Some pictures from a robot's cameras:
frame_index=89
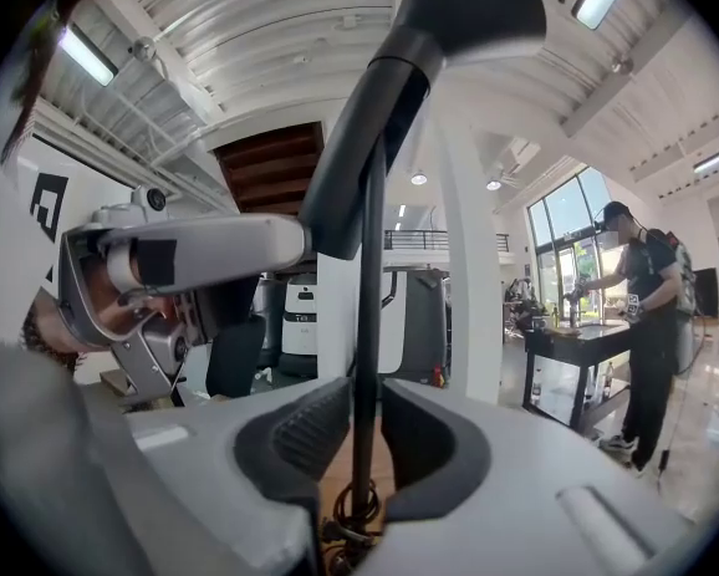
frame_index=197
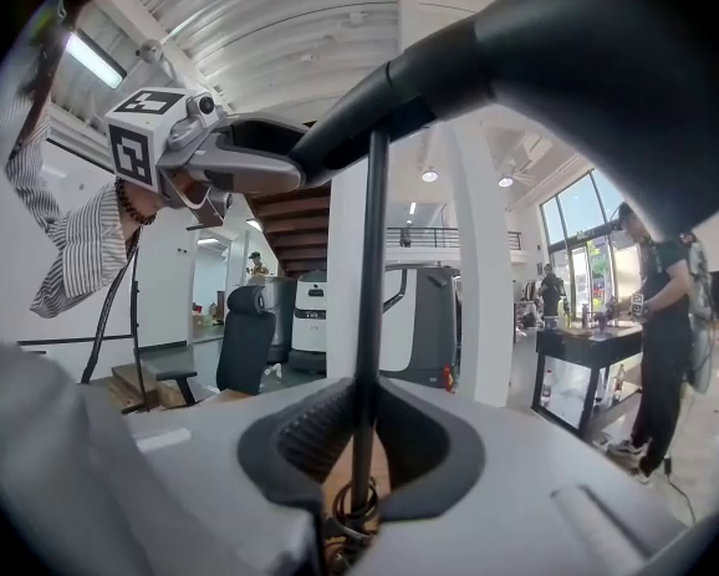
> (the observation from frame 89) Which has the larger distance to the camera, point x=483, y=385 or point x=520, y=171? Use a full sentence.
Between point x=483, y=385 and point x=520, y=171, the one lying at greater depth is point x=520, y=171.
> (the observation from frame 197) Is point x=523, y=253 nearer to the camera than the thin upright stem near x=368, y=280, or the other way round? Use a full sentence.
Of the thin upright stem near x=368, y=280 and point x=523, y=253, the shallower in depth is the thin upright stem near x=368, y=280.
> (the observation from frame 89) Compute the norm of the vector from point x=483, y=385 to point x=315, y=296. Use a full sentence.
distance from point x=483, y=385 to point x=315, y=296 is roughly 1.58m
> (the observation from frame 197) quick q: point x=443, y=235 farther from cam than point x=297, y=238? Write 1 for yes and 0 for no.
1
